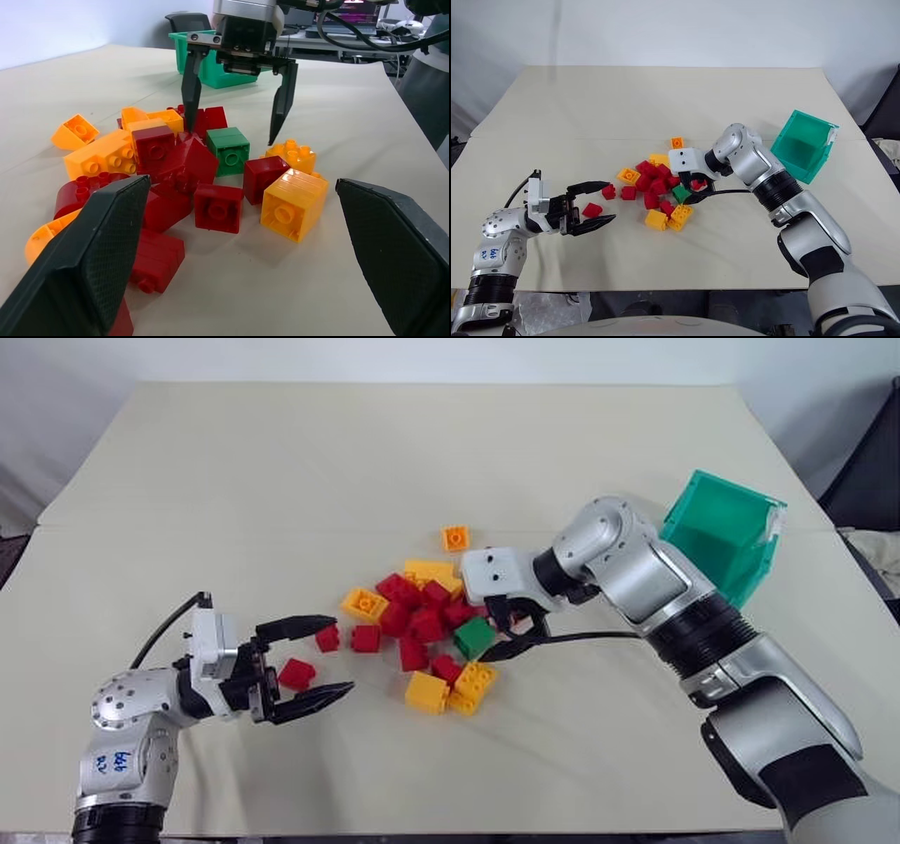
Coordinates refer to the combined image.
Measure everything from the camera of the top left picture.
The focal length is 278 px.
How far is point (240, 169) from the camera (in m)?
0.24
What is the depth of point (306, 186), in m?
0.18
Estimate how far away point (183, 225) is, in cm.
18.6
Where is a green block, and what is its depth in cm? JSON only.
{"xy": [228, 149], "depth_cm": 22.6}
